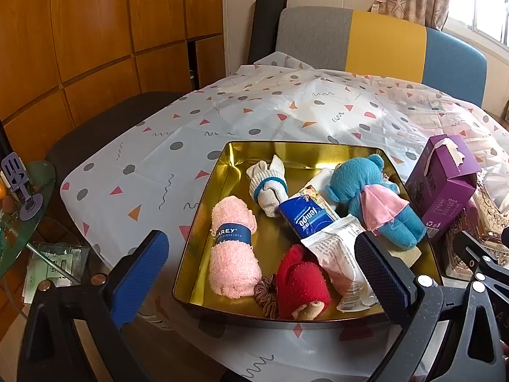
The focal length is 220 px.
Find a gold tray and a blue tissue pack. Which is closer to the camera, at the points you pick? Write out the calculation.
Gold tray: at (299, 146), depth ≈ 38.0 cm
Blue tissue pack: at (306, 217), depth ≈ 25.7 cm
Compare the depths: 25.7 < 38.0
Closer to the camera: blue tissue pack
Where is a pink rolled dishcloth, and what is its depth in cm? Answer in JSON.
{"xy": [232, 250], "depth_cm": 22.3}
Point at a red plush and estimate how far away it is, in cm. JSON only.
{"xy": [299, 279], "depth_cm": 18.8}
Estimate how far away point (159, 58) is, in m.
0.980
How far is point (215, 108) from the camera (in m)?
0.609
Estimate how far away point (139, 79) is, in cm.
91.8
